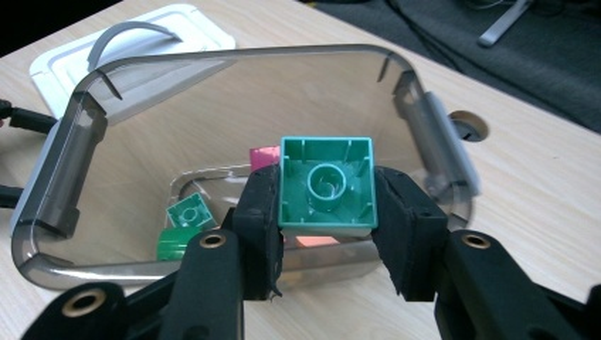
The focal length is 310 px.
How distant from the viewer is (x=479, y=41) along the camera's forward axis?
4.838ft

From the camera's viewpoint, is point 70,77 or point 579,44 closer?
point 70,77

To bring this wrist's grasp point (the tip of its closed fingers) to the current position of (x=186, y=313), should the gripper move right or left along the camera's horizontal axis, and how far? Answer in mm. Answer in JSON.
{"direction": "left", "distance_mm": 27}

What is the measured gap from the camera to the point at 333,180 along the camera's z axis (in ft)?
0.340

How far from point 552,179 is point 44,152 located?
45.0cm

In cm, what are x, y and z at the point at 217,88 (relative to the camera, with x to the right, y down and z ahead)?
(-6.7, -6.6, 25.0)

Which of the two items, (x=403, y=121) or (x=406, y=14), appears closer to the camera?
(x=403, y=121)

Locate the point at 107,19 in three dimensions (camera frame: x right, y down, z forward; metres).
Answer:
(-0.298, -0.233, 0.472)

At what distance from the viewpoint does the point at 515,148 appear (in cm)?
34.9

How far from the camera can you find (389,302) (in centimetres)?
25.7

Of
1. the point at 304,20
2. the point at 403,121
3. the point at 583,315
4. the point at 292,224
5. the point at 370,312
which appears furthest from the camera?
the point at 304,20

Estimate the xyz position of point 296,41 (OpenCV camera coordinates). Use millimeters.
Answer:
(-4, -186, 448)

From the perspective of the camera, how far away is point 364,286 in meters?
0.264

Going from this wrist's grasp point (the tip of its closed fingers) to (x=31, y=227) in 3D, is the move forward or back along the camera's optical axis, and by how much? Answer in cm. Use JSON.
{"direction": "forward", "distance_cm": 4.2}

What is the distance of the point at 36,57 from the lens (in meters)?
0.419

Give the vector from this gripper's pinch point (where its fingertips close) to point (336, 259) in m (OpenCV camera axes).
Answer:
(0.009, 0.036, 0.034)

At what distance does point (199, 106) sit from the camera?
0.264 m

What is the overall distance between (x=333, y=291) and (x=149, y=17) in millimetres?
463

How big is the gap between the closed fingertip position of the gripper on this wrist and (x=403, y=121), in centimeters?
14.0

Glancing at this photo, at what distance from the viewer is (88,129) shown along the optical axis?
20.7 centimetres

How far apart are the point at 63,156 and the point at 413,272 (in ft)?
0.671

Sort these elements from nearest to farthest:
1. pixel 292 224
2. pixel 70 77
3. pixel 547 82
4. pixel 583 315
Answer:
pixel 583 315 → pixel 292 224 → pixel 70 77 → pixel 547 82

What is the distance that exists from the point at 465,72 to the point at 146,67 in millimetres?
1477

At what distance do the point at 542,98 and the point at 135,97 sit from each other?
5.204ft

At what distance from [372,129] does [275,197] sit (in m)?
0.211

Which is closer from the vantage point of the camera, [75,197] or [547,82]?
[75,197]

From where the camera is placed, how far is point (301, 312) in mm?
253
